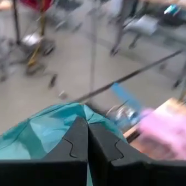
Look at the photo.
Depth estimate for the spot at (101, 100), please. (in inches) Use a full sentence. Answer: In camera coordinates, the spot at (101, 100) has a depth of 84.4 in.
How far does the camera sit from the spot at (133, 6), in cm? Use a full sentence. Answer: Measured from the camera, the spot at (133, 6) is 339.4 cm away.
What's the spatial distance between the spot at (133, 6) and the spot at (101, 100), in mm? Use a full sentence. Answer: The actual distance between the spot at (133, 6) and the spot at (101, 100) is close to 2199 mm.
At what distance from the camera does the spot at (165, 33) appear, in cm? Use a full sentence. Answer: The estimated depth of the spot at (165, 33) from the camera is 309.4 cm.
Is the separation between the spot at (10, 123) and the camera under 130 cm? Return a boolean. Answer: False
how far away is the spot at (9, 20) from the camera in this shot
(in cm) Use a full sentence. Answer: The camera is separated from the spot at (9, 20) by 307.0 cm.
